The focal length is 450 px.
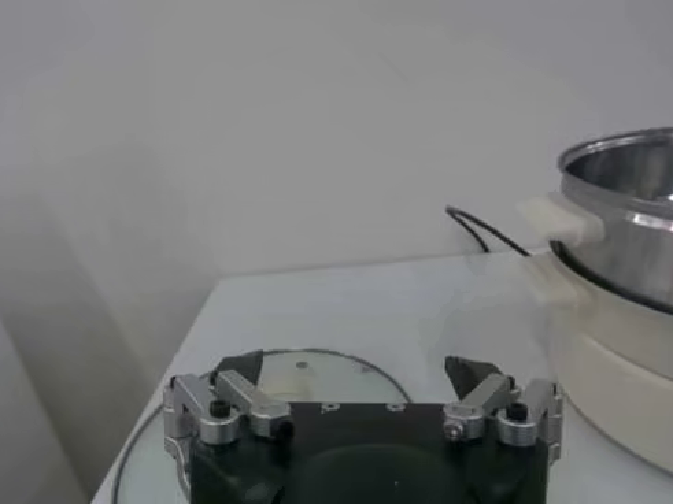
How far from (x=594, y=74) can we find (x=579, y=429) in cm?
48.9

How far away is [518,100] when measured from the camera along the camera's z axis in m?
0.65

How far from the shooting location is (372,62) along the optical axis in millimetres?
632

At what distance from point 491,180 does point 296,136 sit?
12.09 inches

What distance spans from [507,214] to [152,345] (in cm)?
66.4

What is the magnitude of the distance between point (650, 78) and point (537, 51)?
16.8cm

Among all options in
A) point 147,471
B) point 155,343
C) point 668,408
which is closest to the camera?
point 668,408

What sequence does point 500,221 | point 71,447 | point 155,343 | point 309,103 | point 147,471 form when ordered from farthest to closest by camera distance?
1. point 71,447
2. point 155,343
3. point 500,221
4. point 309,103
5. point 147,471

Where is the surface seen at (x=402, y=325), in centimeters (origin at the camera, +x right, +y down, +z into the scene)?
(8.5, 9.5, 58.6)

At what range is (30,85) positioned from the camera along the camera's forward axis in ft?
2.13

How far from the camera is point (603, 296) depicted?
0.35 meters

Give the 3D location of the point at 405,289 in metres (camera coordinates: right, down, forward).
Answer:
(0.101, 0.056, 0.666)

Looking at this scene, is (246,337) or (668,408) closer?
(668,408)

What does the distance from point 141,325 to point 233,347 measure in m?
0.32

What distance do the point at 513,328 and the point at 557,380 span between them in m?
0.10

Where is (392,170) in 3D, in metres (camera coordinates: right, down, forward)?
(0.086, -0.125, 0.696)

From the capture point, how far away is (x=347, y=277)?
720 mm

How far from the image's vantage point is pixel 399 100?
654mm

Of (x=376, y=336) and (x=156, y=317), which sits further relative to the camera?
(x=156, y=317)

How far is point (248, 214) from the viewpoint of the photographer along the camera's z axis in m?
0.73

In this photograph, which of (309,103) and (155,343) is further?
(155,343)

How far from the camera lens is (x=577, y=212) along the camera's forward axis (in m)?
0.35

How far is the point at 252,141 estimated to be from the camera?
0.68 meters
